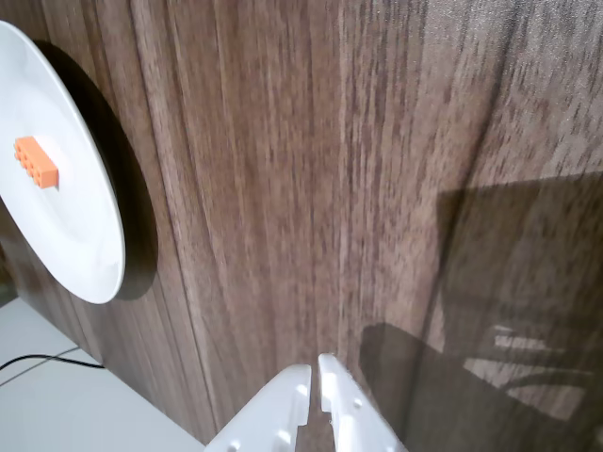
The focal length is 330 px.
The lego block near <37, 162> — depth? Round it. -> 0.21 meters
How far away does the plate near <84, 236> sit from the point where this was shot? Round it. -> 0.23 meters
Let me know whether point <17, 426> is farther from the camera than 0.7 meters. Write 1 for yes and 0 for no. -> 0
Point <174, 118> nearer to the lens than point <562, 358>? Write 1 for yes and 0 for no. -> 0
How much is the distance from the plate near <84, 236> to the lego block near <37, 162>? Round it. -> 0.06 meters
